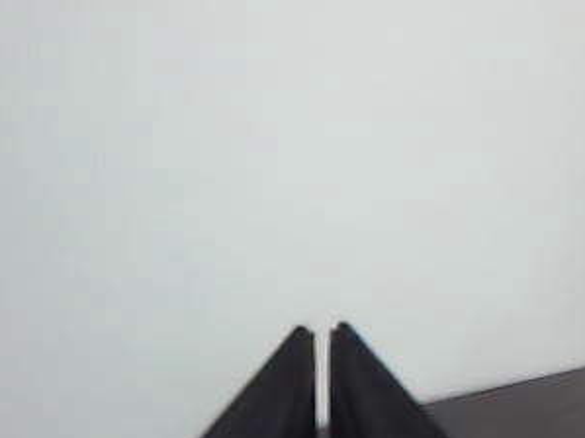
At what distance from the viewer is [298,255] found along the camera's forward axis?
763mm

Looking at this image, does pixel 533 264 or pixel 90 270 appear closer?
pixel 90 270

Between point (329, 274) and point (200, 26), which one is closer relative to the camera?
point (200, 26)

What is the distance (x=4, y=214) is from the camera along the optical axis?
720mm

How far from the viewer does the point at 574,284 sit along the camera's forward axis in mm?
815

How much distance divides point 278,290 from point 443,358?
166mm

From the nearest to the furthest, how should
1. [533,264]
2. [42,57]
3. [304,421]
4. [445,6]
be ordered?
1. [304,421]
2. [42,57]
3. [445,6]
4. [533,264]

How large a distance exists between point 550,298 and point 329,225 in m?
0.22

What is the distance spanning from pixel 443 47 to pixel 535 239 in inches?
7.64

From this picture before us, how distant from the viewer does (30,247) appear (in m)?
0.73

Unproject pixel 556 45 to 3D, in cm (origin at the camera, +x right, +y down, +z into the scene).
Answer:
(23.4, -15.3, 76.9)

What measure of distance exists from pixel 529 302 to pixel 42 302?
424 mm

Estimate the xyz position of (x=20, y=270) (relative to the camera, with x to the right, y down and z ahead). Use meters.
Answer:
(-0.218, 0.041, 0.731)

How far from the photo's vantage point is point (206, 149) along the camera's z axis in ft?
2.42

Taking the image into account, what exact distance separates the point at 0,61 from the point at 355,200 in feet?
1.01

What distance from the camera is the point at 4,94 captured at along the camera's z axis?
0.70 meters

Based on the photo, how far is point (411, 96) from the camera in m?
0.76

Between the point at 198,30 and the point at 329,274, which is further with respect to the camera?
the point at 329,274

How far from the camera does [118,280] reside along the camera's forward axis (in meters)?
0.74

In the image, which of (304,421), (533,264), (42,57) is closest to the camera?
(304,421)

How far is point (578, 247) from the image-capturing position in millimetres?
809

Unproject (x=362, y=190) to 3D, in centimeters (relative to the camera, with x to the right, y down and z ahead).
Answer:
(6.1, -2.4, 76.4)

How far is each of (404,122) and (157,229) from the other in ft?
0.75
